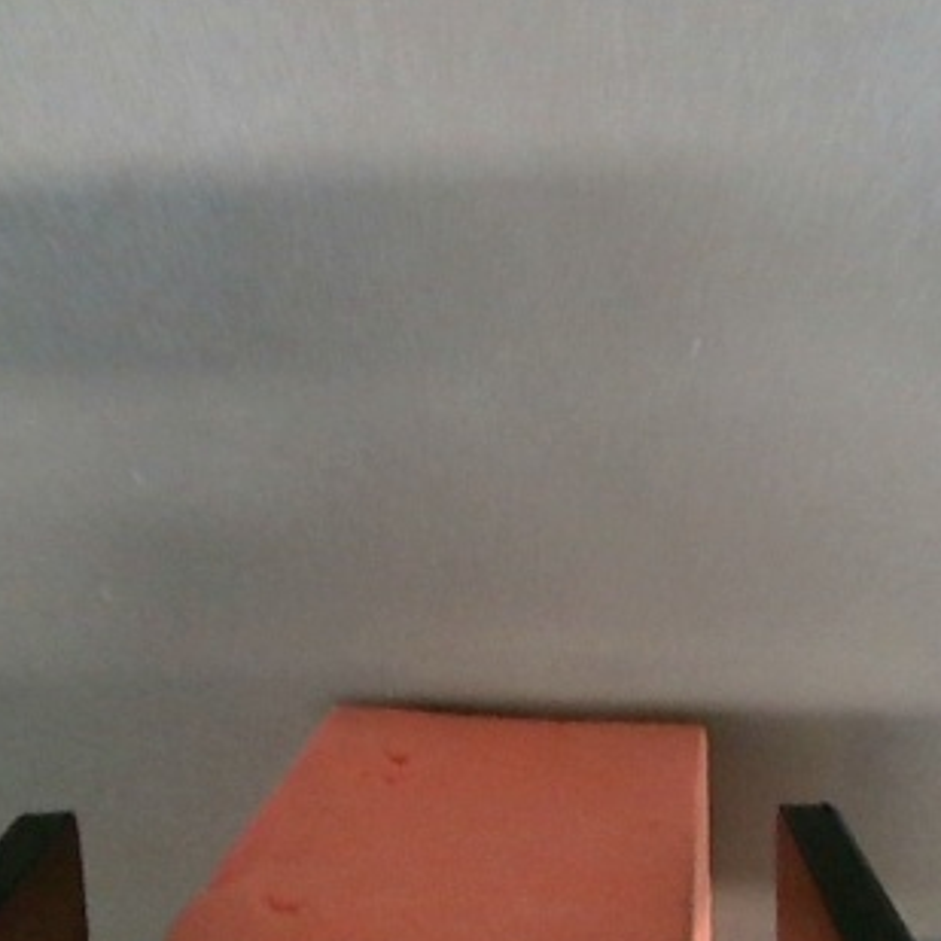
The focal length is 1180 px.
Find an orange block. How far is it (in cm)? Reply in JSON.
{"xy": [458, 921], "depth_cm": 13.4}
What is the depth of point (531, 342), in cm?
16.9
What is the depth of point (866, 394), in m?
0.162
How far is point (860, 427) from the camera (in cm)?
16.3
